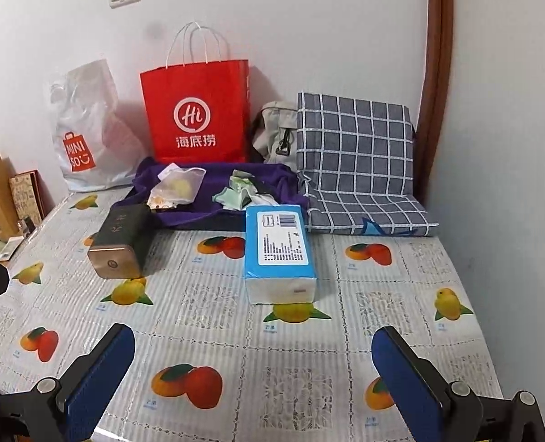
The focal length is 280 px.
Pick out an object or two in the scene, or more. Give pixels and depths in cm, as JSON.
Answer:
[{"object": "worktop", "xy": [293, 391], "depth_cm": 26.5}, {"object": "tissue pack", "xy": [279, 254], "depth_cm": 36.4}]

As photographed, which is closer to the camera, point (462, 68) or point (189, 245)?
point (189, 245)

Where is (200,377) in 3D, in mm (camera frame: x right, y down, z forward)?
(-80, 178, 275)

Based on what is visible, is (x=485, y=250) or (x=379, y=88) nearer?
(x=485, y=250)

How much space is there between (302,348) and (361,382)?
0.08 m

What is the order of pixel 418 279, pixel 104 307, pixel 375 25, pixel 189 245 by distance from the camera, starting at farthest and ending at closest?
pixel 375 25, pixel 189 245, pixel 418 279, pixel 104 307

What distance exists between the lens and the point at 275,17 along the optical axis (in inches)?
21.77

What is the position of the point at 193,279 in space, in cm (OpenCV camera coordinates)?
(-11.8, 8.6, 40.2)

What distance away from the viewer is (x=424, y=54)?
0.58m

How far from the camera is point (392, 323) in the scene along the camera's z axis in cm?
33.9

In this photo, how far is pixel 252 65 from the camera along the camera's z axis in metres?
0.63

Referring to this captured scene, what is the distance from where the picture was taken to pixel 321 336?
0.33m

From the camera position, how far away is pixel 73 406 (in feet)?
0.16

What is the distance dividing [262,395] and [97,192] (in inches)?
24.23

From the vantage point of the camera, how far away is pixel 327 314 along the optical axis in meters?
0.35

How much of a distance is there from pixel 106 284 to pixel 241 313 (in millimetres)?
229

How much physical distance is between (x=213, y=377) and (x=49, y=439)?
10.80 inches

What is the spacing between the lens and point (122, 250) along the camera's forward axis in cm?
36.2
